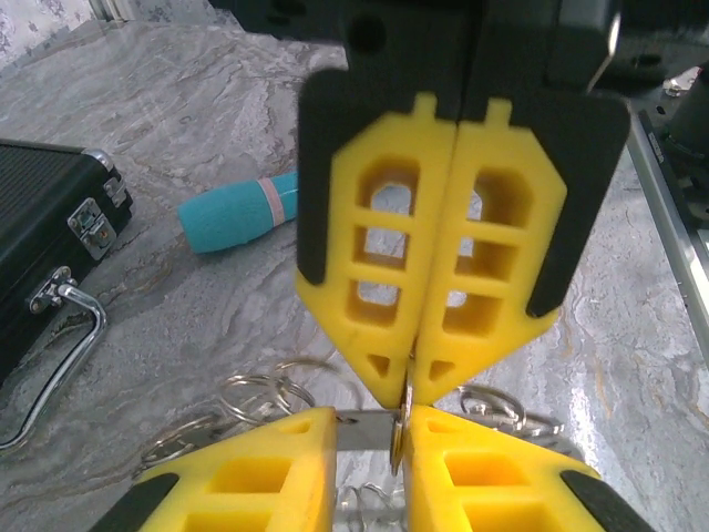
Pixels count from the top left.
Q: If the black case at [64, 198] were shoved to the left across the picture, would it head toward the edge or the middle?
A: The edge.
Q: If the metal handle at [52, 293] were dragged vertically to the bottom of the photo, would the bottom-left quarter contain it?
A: Yes.
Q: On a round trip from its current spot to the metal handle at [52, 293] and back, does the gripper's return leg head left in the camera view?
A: No.
